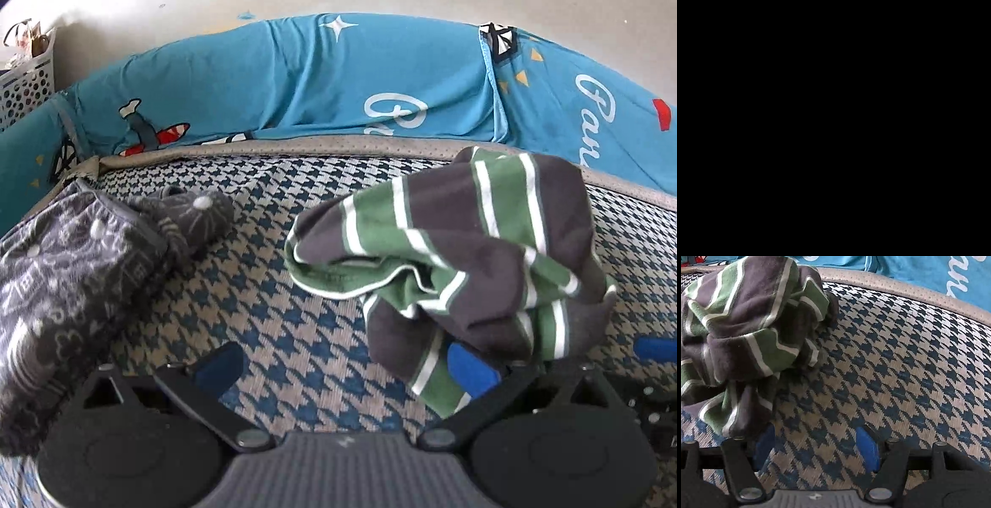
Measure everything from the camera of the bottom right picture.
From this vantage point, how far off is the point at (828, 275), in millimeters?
~347 millimeters.
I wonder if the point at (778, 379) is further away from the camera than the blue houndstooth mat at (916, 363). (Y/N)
N.
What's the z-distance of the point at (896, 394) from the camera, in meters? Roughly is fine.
~0.20 meters.
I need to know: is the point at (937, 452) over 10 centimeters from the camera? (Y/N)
N.
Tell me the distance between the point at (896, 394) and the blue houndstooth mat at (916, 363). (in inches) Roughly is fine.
~2 inches.
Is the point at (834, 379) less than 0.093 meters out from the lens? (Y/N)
N.
